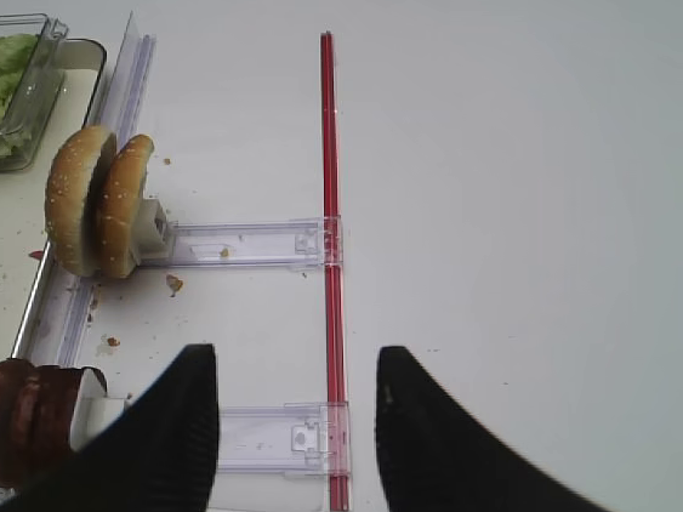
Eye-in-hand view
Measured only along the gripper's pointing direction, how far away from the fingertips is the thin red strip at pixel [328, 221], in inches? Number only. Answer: 10.3
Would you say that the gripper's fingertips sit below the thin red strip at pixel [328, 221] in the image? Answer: yes
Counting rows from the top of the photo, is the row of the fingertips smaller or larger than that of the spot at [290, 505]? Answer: smaller
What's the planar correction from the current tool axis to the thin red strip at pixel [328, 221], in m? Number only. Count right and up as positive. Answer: (0.022, -0.072)
